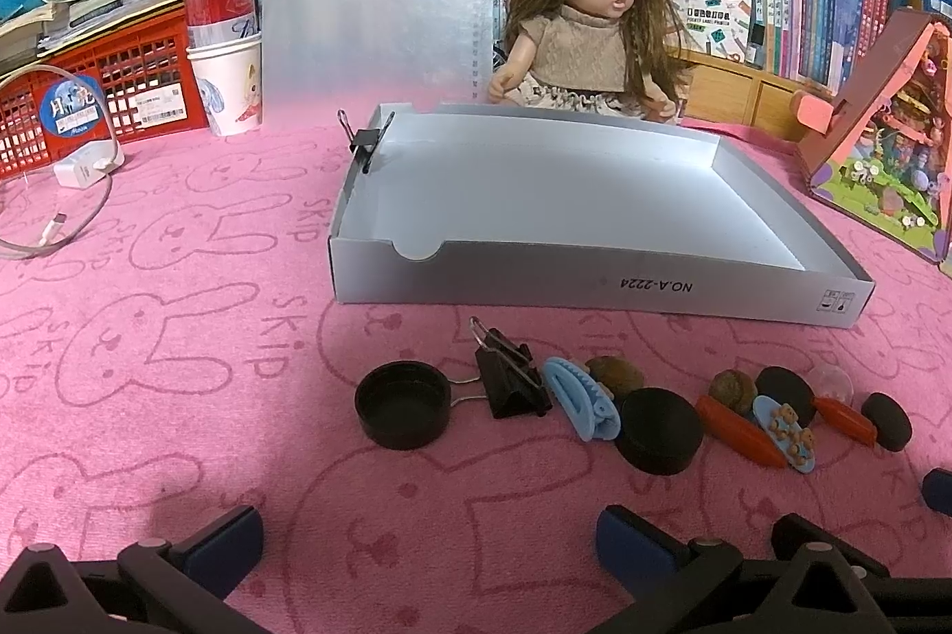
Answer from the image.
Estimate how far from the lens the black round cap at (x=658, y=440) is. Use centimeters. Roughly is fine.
17 cm.
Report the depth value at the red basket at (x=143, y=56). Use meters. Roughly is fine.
0.40 m.
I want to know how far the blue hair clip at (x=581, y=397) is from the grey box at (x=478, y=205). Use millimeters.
169 mm.
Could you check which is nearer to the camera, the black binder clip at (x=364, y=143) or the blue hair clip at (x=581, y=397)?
The blue hair clip.
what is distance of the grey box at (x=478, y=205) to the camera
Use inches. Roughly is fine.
12 in.
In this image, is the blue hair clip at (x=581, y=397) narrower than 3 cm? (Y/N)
Y.
